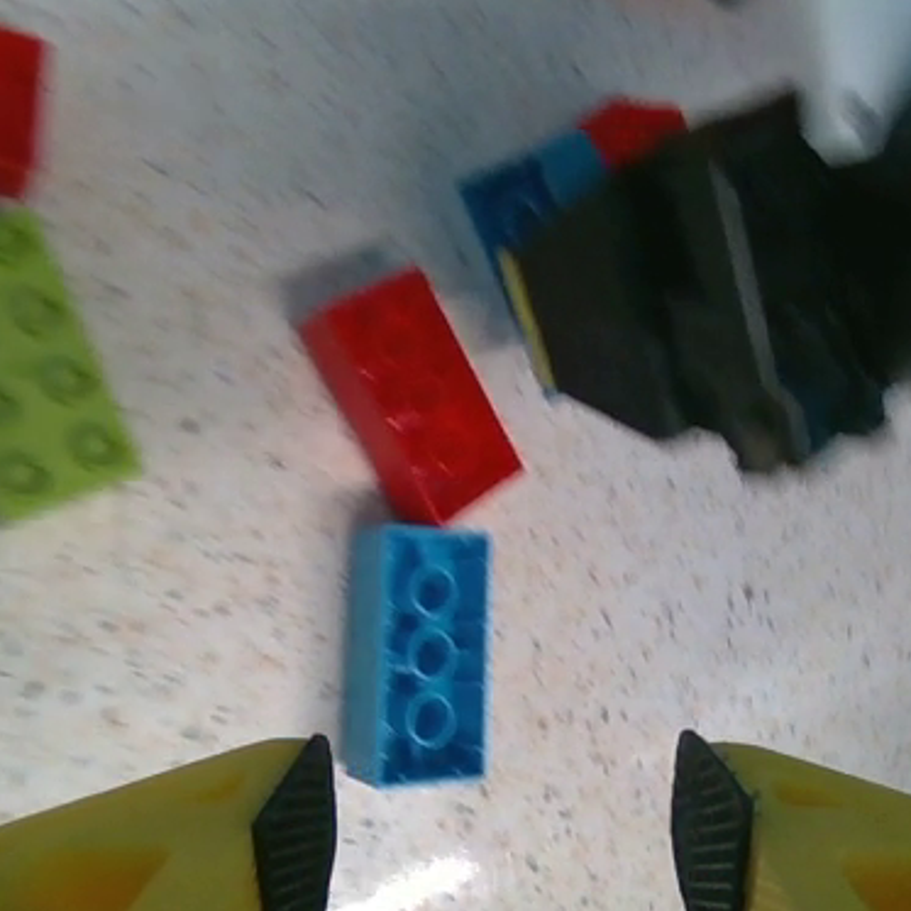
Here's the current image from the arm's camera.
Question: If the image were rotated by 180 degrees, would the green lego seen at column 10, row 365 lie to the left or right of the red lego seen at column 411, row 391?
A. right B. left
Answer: A

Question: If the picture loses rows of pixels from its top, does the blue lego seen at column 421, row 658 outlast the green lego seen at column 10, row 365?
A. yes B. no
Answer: A

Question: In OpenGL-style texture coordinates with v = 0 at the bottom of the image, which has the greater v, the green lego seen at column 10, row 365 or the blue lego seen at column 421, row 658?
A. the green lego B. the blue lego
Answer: A

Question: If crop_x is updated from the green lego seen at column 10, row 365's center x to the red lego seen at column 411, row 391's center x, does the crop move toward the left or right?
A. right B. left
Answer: A

